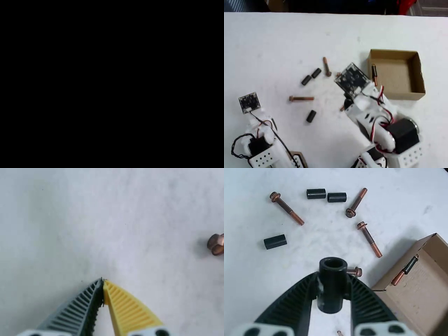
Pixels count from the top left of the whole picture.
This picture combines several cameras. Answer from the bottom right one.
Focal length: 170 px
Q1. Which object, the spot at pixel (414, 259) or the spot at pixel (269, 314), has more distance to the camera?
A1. the spot at pixel (414, 259)

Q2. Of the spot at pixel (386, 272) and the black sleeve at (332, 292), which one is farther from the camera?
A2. the spot at pixel (386, 272)

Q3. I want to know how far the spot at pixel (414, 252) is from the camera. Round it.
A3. 11 inches

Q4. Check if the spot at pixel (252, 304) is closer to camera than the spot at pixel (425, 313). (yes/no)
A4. yes

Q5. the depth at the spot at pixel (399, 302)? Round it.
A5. 12 inches

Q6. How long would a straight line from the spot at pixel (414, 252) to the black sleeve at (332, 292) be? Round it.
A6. 9 inches

